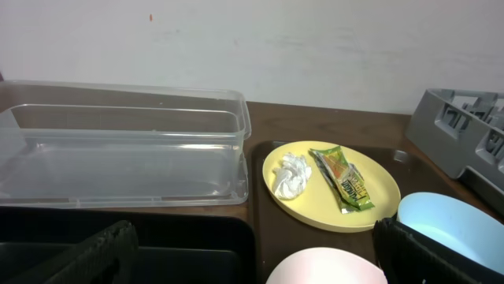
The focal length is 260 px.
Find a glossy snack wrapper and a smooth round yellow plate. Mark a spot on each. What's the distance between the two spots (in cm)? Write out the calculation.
Glossy snack wrapper: pixel (341, 179), depth ≈ 35.6 cm
Smooth round yellow plate: pixel (378, 207), depth ≈ 32.9 cm
Difference in the image plane ≈ 5.0 cm
Depth difference = 35.6 − 32.9 = 2.7 cm
Straight-line distance = √(difference in the image plane² + depth difference²) = √(5.0² + 2.7²) = 5.7 cm
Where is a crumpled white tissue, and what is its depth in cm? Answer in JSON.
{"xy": [290, 174], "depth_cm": 34.0}
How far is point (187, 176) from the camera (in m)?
0.343
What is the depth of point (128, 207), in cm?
30.1
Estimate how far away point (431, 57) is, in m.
0.561
